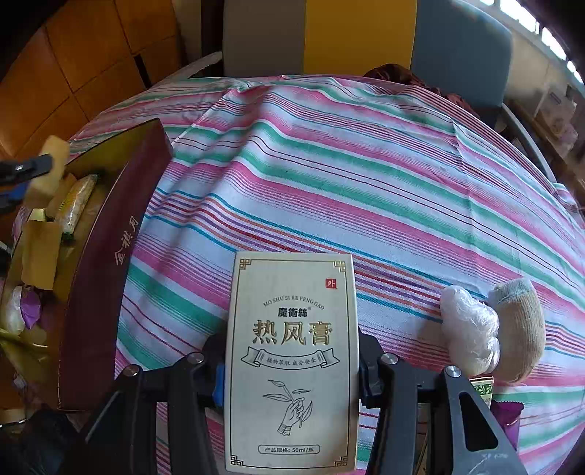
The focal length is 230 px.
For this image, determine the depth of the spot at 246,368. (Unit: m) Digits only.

0.078

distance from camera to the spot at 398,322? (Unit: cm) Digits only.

12.9

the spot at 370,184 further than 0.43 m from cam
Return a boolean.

False

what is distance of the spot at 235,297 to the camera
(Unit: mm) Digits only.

91

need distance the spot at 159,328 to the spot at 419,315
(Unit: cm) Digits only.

17.4

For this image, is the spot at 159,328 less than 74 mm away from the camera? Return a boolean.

False

